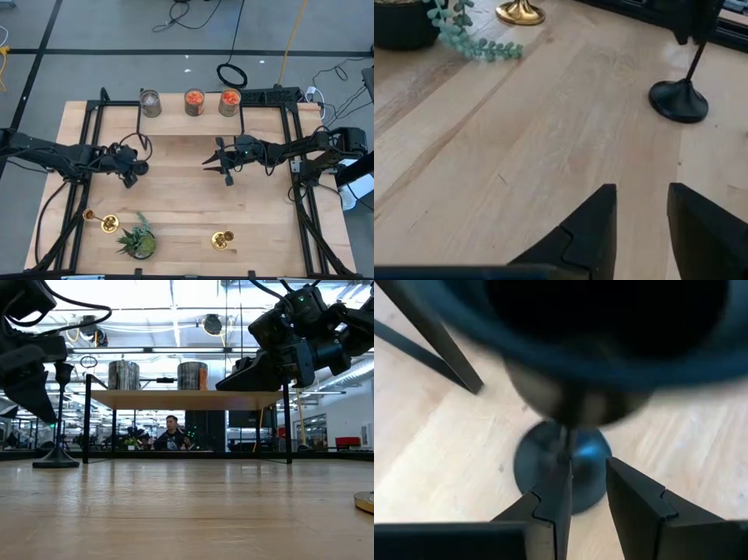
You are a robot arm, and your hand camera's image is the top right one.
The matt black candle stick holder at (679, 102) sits 14.5 inches from the camera.
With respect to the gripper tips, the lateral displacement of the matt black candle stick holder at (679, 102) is 2.6 inches right.
